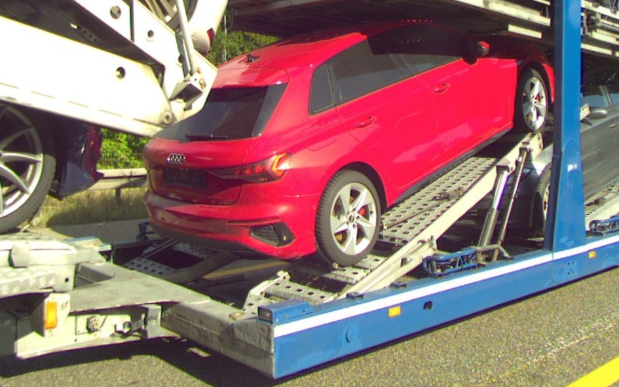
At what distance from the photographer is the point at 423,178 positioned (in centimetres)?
502

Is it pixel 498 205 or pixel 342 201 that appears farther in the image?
pixel 498 205

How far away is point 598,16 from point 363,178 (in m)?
3.08

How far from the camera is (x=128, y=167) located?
3174 mm

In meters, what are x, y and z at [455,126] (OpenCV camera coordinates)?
(1.15, -0.52, 5.32)

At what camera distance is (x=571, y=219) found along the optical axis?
576 centimetres

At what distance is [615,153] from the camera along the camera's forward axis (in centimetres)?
735

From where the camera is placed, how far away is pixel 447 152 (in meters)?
5.19

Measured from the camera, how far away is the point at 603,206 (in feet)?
23.1

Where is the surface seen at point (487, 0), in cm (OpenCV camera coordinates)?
(130, -138, 486)

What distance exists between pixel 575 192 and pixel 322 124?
2606 mm

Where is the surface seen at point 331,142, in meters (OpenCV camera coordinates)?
(0.14, -0.33, 4.34)

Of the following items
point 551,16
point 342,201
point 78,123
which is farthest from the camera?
point 551,16

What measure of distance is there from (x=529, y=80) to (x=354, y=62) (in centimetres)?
217

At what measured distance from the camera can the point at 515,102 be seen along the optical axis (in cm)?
590

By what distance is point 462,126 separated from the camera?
5351 millimetres

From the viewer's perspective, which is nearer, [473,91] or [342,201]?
[342,201]

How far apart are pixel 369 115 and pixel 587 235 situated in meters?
3.32

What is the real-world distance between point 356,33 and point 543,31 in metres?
1.79

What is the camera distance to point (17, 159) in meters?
2.69

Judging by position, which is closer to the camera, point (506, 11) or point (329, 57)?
point (329, 57)

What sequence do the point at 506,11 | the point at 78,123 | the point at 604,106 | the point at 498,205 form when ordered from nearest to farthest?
the point at 78,123 < the point at 506,11 < the point at 498,205 < the point at 604,106

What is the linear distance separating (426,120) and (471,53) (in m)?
0.94
